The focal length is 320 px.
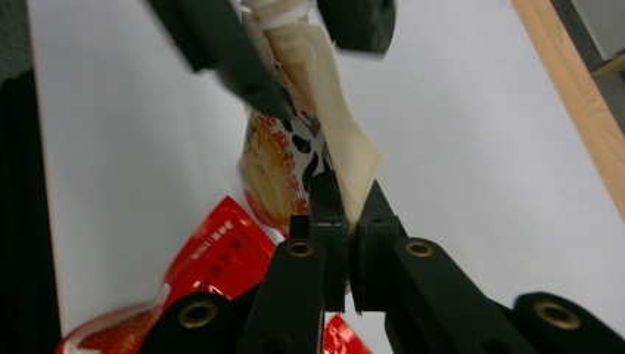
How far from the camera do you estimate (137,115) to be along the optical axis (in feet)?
0.89

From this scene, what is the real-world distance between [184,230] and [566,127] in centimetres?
39.7

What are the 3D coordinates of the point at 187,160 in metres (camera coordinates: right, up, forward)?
(-0.103, 0.014, 0.266)

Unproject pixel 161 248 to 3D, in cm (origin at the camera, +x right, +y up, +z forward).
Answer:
(-11.5, -5.5, 24.4)

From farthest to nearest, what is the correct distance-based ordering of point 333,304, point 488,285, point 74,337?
point 488,285 > point 74,337 > point 333,304

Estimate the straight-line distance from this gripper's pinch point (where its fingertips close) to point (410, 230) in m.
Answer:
0.19

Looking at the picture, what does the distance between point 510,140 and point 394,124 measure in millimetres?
126

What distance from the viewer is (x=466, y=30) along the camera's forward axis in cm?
35.9

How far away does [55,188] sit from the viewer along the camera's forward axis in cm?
24.3

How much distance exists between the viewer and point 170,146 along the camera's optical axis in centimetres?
26.7

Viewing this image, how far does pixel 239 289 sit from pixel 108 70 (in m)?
0.22

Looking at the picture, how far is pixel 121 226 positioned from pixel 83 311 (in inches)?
2.46

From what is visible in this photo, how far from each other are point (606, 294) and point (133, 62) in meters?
0.48

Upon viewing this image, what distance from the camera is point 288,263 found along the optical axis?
0.06 m

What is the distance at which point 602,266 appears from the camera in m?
0.30

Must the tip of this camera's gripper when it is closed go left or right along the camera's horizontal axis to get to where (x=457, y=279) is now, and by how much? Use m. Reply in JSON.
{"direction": "right", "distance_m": 0.017}

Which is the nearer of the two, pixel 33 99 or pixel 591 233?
pixel 33 99

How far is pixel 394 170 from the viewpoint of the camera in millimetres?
294

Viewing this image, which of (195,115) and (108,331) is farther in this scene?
(195,115)

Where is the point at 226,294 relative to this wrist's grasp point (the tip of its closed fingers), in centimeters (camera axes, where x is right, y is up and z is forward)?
(-6.9, -7.6, 11.1)

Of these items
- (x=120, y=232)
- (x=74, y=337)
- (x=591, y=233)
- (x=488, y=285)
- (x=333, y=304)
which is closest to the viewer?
(x=333, y=304)

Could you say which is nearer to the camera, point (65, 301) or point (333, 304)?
point (333, 304)

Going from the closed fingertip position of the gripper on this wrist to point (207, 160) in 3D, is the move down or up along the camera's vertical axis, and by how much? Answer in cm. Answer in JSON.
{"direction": "up", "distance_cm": 2.0}

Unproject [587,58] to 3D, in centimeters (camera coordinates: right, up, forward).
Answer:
(104.4, 44.8, 120.5)

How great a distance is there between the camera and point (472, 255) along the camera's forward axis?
283 millimetres

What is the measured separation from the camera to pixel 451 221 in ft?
0.95

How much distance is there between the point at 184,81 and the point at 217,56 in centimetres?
25.0
